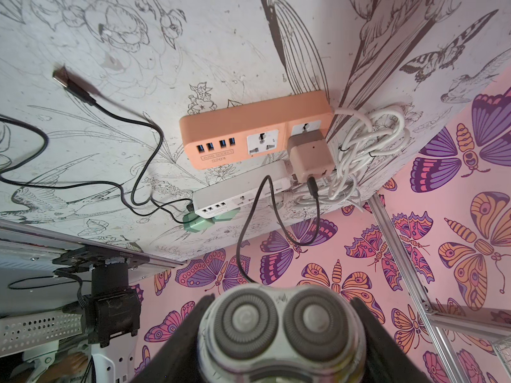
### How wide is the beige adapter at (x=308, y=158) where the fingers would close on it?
approximately 45 millimetres

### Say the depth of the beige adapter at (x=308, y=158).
approximately 231 millimetres

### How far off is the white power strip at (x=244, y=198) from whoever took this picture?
approximately 350 millimetres

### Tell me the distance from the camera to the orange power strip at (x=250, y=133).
approximately 216 millimetres

